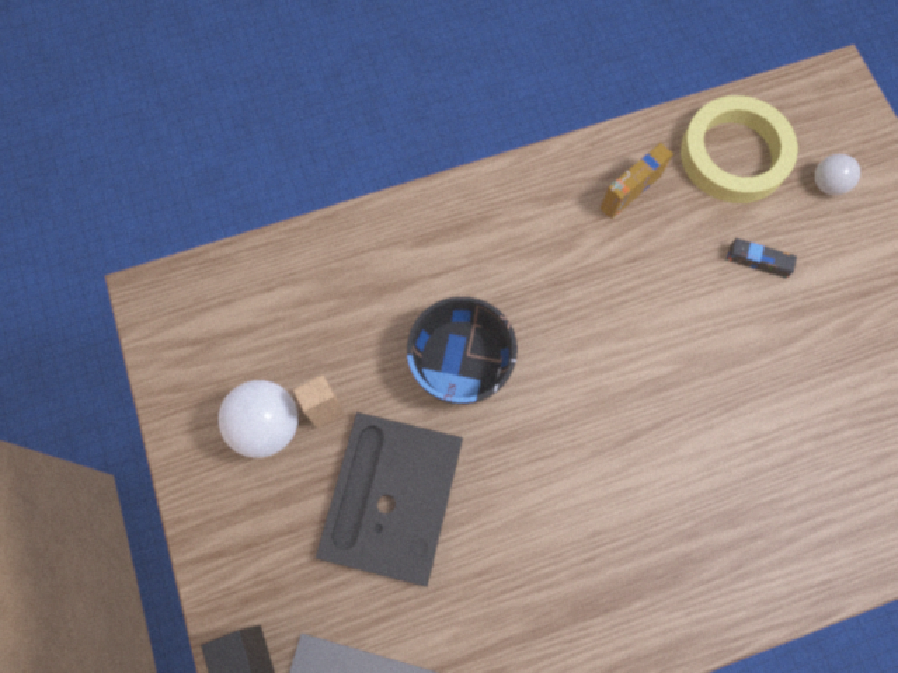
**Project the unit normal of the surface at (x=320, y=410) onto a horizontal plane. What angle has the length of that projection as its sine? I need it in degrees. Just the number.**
89

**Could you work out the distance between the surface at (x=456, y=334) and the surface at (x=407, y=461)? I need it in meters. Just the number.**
0.127

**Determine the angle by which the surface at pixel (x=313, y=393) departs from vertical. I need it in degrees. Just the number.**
90

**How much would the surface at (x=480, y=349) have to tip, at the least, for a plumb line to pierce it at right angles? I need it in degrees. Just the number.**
0

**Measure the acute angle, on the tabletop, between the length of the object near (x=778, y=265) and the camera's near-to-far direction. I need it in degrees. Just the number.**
72

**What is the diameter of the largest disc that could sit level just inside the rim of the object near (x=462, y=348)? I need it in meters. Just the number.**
0.089

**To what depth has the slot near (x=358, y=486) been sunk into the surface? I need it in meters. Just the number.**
0.010

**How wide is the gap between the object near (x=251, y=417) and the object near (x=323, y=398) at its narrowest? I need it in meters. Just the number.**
0.006

